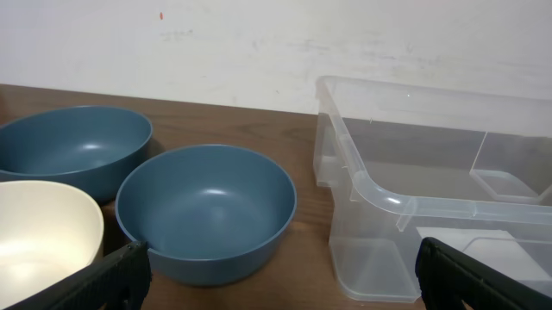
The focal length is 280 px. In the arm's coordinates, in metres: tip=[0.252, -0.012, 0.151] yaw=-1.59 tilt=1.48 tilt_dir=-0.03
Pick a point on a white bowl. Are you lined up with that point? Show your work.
White bowl: pixel (50, 213)
Spot straight below the gripper: below the image
Error right in the image ≈ -0.193 m
Error up in the image ≈ 0.125 m
Image right, in the arm's axes = (cos(yaw), sin(yaw)) = (cos(-1.59), sin(-1.59)) = (-0.019, -1.000)
Image up, in the arm's axes = (-sin(yaw), cos(yaw)) = (1.000, -0.019)
Move = error right × image right + error up × image up = -0.193 × (-0.019, -1.000) + 0.125 × (1.000, -0.019) = (0.129, 0.191) m
Goal = tip + move = (0.252, -0.012) + (0.129, 0.191) = (0.381, 0.179) m
Distance to move = √(0.129² + 0.191²) = 0.230 m
Lined up (within 0.02 m)? 0.230 ≥ 0.02, so no
